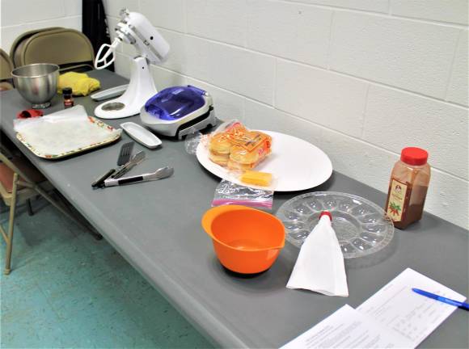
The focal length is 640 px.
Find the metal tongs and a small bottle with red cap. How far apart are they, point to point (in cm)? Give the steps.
Metal tongs: at (141, 177), depth ≈ 192.5 cm
Small bottle with red cap: at (408, 187), depth ≈ 166.7 cm
Offset across the image ≈ 73.6 cm
Depth offset = 192.5 - 166.7 = 25.8 cm
Distance = sqrt(offset across the image^2 + depth offset^2) = sqrt(73.6^2 + 25.8^2) = 78.0 cm
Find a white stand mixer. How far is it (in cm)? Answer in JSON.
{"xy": [139, 66], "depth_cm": 236.6}
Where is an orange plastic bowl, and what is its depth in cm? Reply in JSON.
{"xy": [244, 237], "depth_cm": 164.2}
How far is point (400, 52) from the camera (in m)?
1.781
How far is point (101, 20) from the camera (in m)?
3.000
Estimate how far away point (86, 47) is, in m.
2.955
